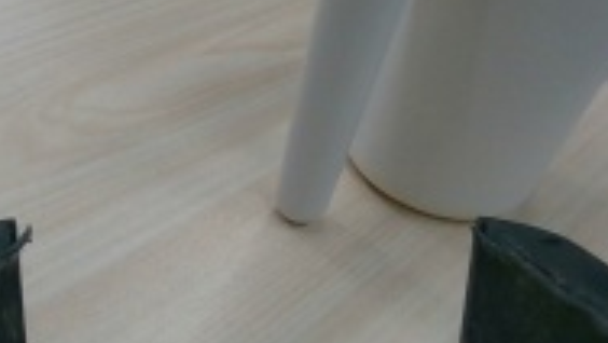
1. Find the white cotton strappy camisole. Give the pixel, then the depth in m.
not found
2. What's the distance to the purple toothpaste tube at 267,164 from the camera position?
no purple toothpaste tube in view
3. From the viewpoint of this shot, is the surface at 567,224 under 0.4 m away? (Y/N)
Y
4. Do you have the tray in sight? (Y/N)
N
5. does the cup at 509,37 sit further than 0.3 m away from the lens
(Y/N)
N
